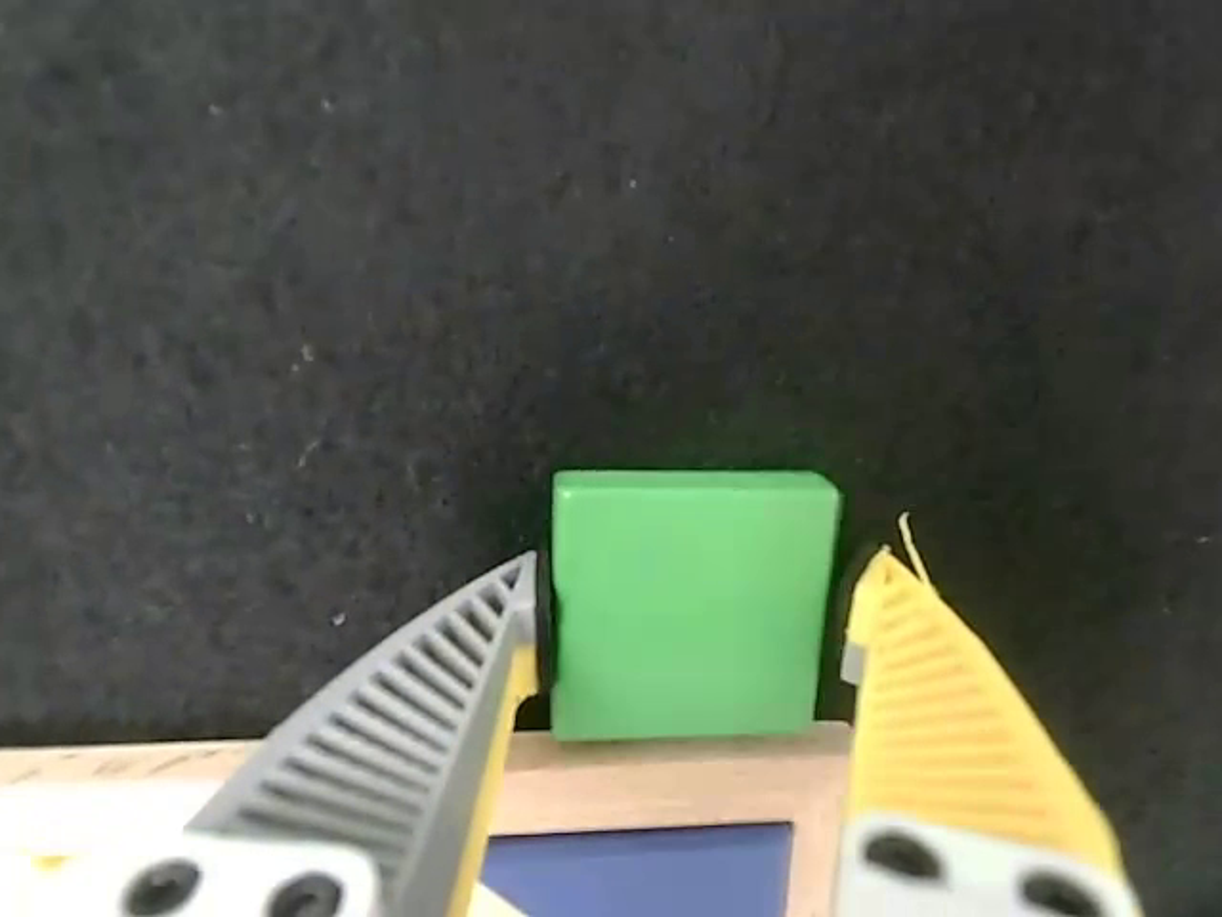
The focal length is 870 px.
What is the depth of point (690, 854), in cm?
12.9
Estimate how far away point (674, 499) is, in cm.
11.2
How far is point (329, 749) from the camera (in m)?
0.089
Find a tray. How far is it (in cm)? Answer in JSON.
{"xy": [659, 782], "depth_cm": 12.5}
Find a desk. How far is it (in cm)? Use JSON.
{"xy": [285, 232], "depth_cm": 10.3}
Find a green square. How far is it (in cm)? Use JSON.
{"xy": [692, 629], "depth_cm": 11.9}
